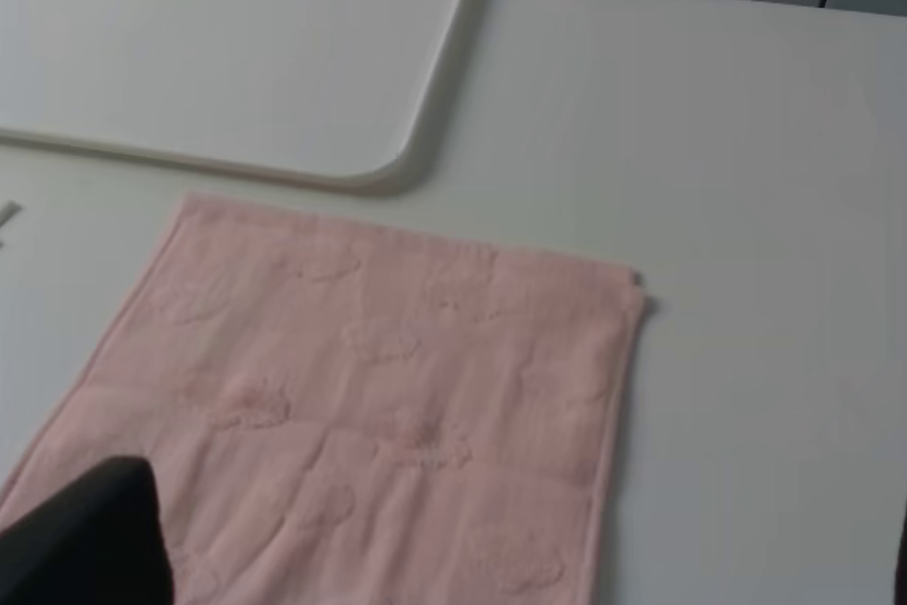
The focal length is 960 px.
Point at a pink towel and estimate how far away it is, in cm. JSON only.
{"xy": [375, 408], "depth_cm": 41.5}
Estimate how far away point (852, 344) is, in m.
0.452
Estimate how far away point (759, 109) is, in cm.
55.4
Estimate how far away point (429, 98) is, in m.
0.548
